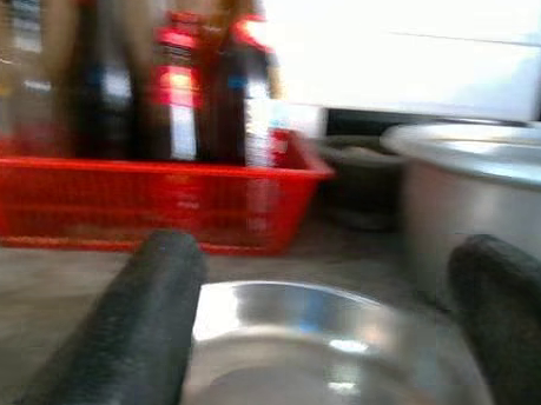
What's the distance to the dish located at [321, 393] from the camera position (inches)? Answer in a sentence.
The camera is 9.5 inches from the dish located at [321, 393].
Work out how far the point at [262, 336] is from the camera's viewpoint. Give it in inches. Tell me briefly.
Depth: 11.1 inches.
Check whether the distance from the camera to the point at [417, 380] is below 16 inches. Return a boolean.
true
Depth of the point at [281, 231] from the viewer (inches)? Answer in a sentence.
It's roughly 16.3 inches from the lens.
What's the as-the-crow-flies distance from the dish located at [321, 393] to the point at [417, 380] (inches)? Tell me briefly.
Estimated: 2.1 inches.
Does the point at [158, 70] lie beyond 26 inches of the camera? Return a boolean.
false
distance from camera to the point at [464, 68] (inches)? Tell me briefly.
Approximately 24.2 inches.
